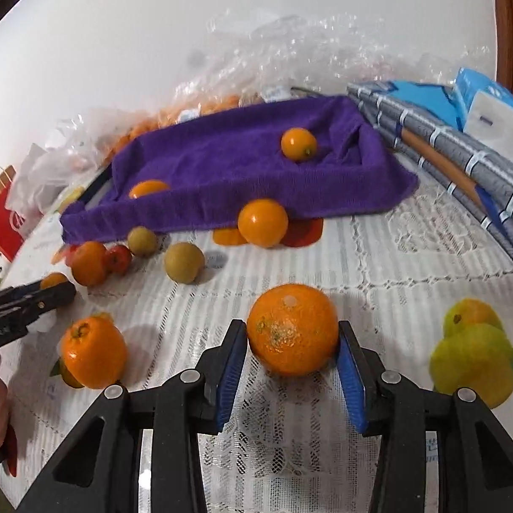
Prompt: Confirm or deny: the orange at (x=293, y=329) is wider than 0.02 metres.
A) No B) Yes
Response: B)

